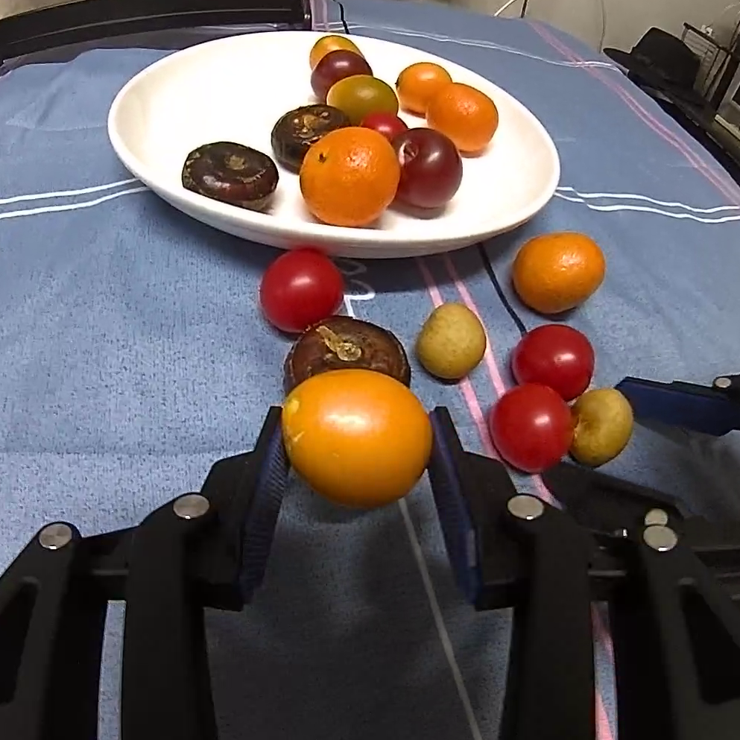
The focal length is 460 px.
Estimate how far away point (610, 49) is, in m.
1.01
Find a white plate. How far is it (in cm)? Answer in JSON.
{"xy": [228, 88], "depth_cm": 27.8}
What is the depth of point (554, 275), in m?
0.18
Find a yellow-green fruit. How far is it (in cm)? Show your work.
Pixel: (451, 343)
Opposite edges: (431, 372), (473, 313)
Size in pixels = sqrt((473 - 431)^2 + (372 - 313)^2) = 72 px
Real size ≈ 2.6 cm
Distance from the camera = focal length * real size / size in pixels = 460 * 2.6 / 72 = 16.6 cm
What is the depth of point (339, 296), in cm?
16.2
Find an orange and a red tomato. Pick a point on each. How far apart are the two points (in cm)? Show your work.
Orange: pixel (356, 431), depth ≈ 9.9 cm
Red tomato: pixel (302, 283), depth ≈ 15.6 cm
Gap across the image ≈ 4.0 cm
Depth gap = 15.6 - 9.9 = 5.7 cm
Straight-line distance = sqrt(gap across the image^2 + depth gap^2) = sqrt(4.0^2 + 5.7^2) = 7.0 cm
